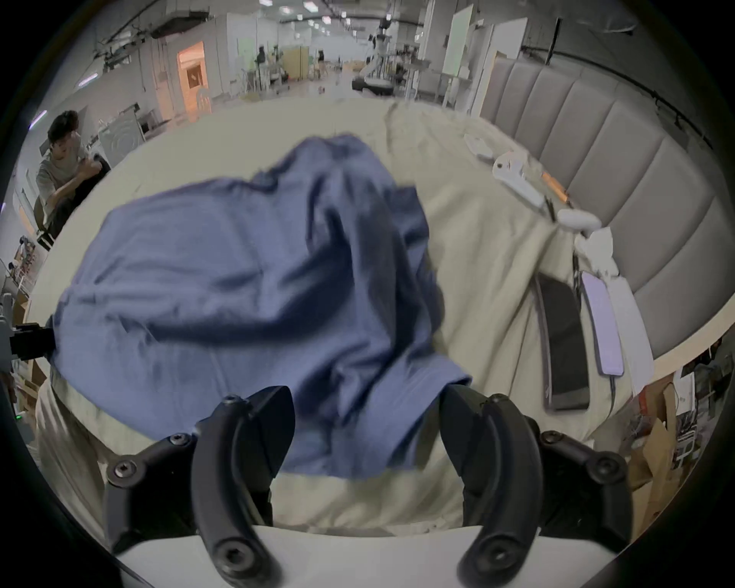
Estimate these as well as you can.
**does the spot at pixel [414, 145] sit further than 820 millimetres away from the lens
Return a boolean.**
false

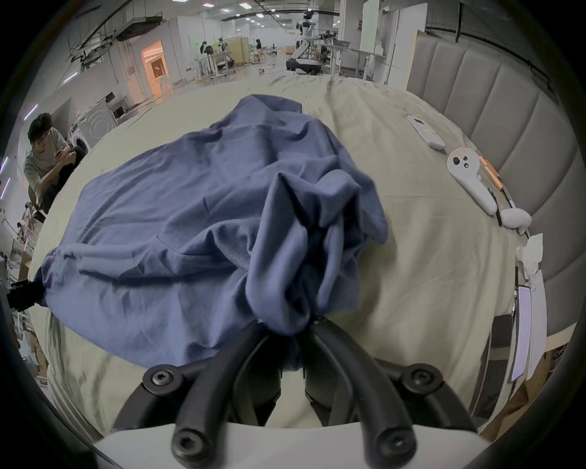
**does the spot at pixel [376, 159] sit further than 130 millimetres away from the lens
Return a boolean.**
true

